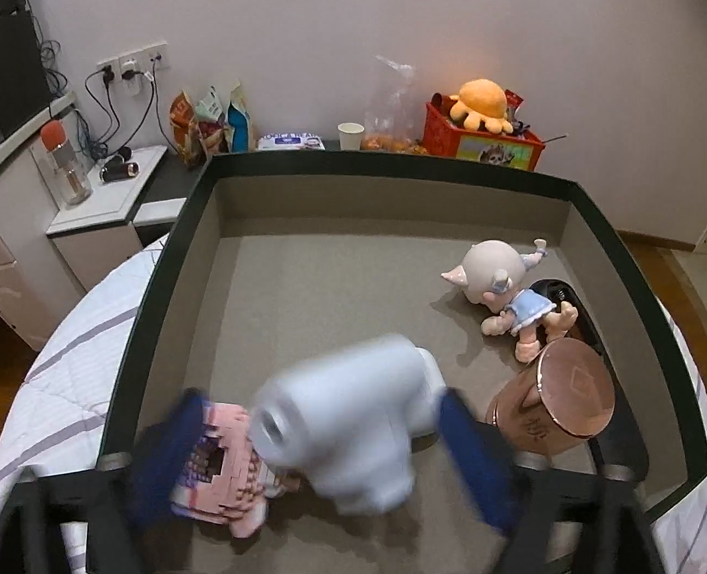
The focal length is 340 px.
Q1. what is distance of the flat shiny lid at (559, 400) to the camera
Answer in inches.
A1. roughly 4.3 inches

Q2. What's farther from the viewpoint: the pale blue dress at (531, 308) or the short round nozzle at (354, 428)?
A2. the pale blue dress

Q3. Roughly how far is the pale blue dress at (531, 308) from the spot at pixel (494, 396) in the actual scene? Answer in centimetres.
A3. roughly 5.2 centimetres

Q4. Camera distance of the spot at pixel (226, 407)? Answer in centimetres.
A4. roughly 12.5 centimetres

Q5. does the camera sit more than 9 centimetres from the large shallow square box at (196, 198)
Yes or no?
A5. yes

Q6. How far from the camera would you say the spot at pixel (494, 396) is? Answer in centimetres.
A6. roughly 16.4 centimetres

